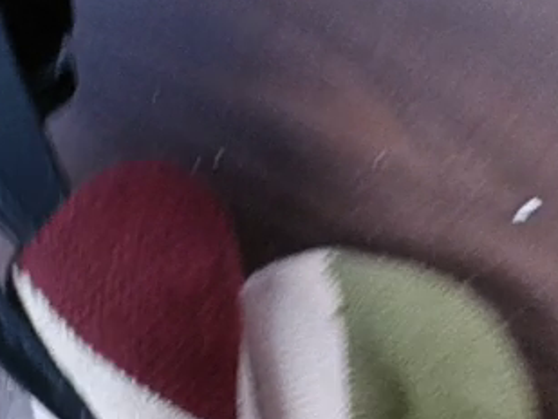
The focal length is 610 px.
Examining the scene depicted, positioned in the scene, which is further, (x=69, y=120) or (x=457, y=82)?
(x=69, y=120)

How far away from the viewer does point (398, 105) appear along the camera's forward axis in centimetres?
16.0

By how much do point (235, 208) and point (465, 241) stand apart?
62mm

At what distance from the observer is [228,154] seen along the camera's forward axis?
0.568 feet

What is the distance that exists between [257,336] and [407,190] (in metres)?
0.06

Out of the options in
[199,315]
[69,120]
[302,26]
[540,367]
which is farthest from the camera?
[69,120]

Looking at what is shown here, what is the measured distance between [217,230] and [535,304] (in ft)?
0.24

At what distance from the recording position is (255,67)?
182 millimetres

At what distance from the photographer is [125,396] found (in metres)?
0.10

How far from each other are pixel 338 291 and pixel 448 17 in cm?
9.2

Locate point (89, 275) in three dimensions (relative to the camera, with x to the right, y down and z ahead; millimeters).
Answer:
(-31, 11, 97)

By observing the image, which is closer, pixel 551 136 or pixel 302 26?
pixel 551 136

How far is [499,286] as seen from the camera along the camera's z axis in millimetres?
133

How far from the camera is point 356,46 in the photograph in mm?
173

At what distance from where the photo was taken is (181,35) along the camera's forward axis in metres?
0.20

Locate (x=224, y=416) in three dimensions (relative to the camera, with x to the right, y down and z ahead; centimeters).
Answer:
(-0.9, 3.5, 10.0)

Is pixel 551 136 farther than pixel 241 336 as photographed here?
Yes

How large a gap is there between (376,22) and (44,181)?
4.44 inches

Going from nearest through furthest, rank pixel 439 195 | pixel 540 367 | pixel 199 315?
pixel 199 315 < pixel 540 367 < pixel 439 195

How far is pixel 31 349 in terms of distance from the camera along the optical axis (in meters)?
0.10

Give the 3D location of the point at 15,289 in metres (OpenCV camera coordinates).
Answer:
(-0.045, 0.014, 0.096)

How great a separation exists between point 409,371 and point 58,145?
14.3 centimetres

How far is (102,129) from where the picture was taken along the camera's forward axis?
0.640ft
